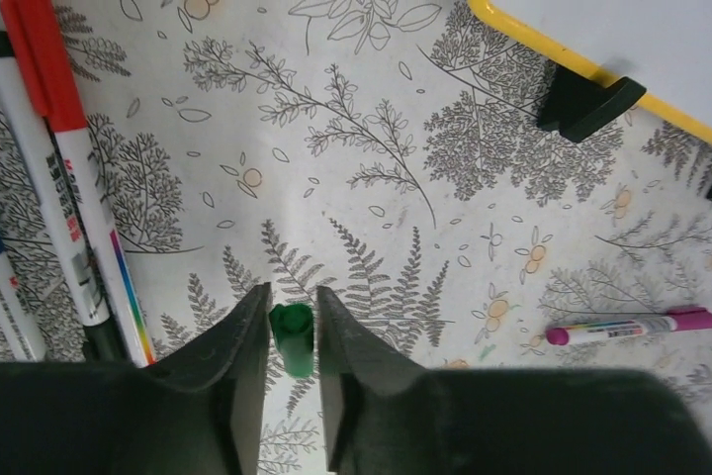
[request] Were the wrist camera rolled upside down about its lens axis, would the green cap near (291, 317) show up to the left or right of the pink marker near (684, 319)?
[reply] right
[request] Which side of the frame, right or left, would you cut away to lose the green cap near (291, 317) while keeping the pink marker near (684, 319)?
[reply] left
